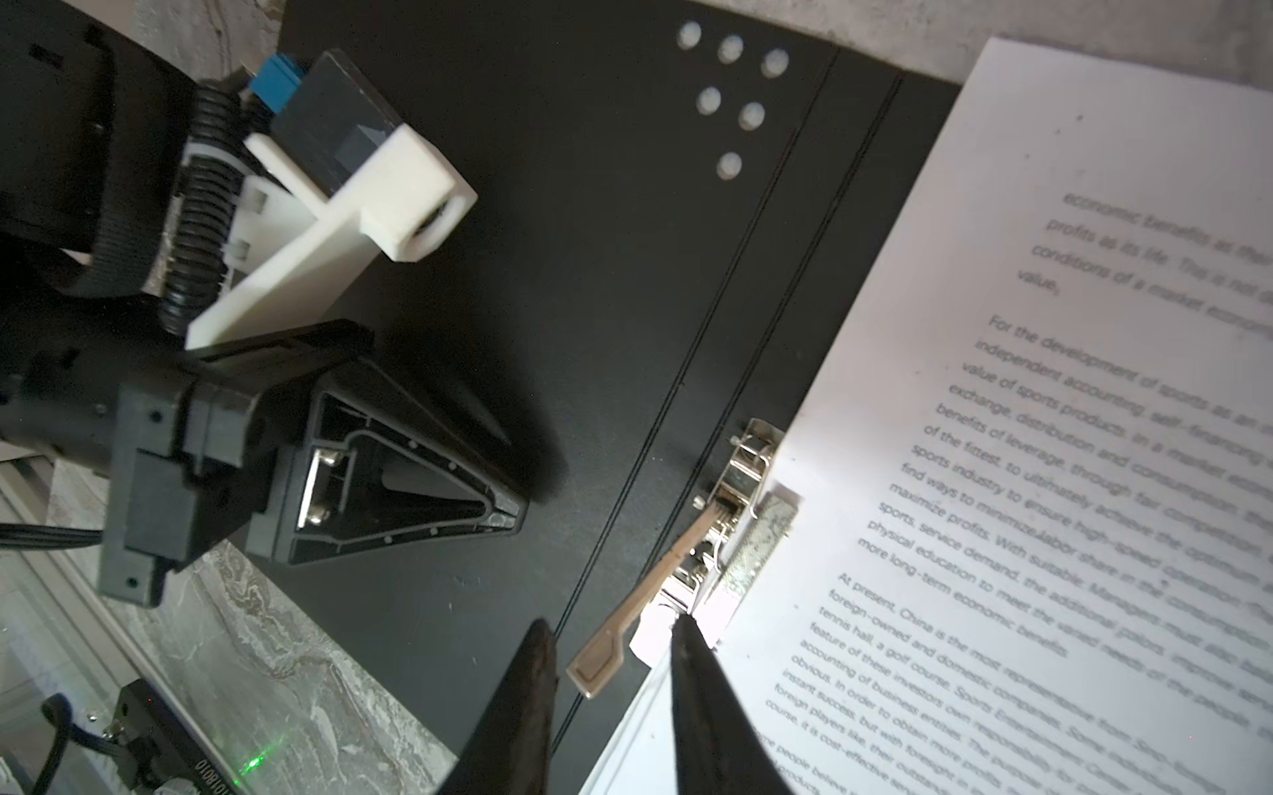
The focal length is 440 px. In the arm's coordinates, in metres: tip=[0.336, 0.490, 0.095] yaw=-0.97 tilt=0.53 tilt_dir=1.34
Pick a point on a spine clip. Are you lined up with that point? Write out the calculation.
Spine clip: pixel (740, 509)
Going straight down, the gripper lands at: (677, 517)
Error right in the picture ≈ 0.023 m
Error up in the picture ≈ 0.006 m
Picture right, in the arm's axes = (cos(yaw), sin(yaw)) = (cos(-0.97), sin(-0.97)) = (0.565, -0.825)
Picture up, in the arm's axes = (-sin(yaw), cos(yaw)) = (0.825, 0.565)
Move = error right × picture right + error up × picture up = 0.023 × (0.565, -0.825) + 0.006 × (0.825, 0.565) = (0.018, -0.016) m
Target = tip + move = (0.336, 0.490) + (0.018, -0.016) = (0.354, 0.474) m
Distance to move = √(0.018² + (-0.016)²) = 0.024 m
Lined up (within 0.02 m)? 0.024 ≥ 0.02, so no
